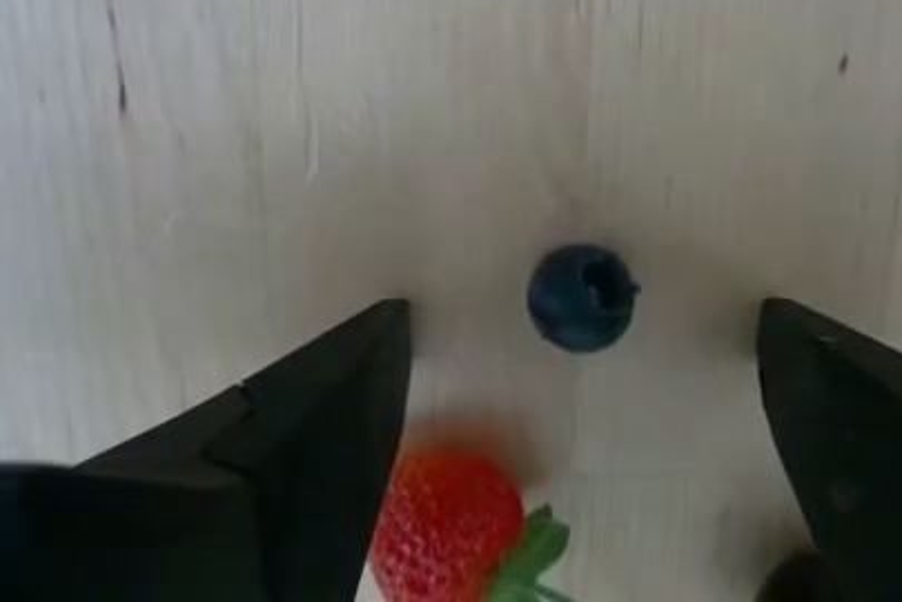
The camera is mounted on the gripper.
Scanning this photo from top to bottom, which of the dark berry or the strawberry seen at <446, 529> do you reach last?
Answer: the strawberry
Coming at the dark berry from the side opposite the strawberry seen at <446, 529>: is that the right or left in the camera image?
Answer: right
If the strawberry seen at <446, 529> and the dark berry traded places, would the dark berry then be on the left or right of the strawberry seen at <446, 529> in the photo?
Answer: left
